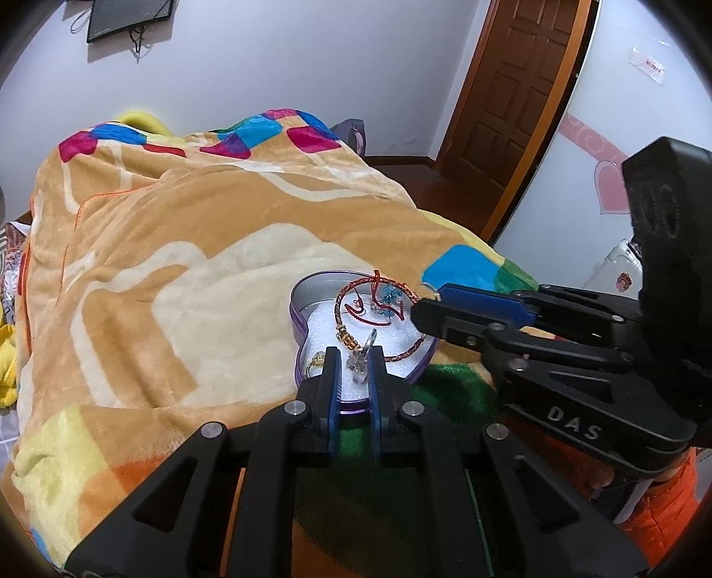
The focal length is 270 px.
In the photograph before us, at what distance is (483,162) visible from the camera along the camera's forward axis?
1648 millimetres

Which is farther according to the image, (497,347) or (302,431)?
(497,347)

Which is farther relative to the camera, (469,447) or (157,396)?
(157,396)

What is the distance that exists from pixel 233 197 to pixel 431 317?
8.76 inches

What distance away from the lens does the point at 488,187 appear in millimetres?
1686

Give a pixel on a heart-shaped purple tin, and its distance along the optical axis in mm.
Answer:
(297, 320), 164 mm

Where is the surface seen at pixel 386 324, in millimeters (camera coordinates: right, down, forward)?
(19, 25, 175)

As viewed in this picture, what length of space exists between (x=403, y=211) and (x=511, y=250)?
1052 mm

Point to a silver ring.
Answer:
(358, 363)

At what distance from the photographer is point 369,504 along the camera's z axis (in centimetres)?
11.3

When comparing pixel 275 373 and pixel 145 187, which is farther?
pixel 145 187

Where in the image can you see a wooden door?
(511, 90)

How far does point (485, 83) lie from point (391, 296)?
2047 mm

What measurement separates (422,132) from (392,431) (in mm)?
2220

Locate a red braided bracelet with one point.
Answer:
[345, 297]

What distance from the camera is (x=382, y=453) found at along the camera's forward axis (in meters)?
0.067

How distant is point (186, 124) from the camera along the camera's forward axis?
3.110ft

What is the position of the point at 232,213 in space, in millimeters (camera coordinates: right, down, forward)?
(-118, -70, 235)

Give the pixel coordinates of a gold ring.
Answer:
[317,359]

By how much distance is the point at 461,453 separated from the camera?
0.210ft

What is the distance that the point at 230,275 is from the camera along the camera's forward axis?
0.206 metres

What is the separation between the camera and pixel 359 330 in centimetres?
17.0
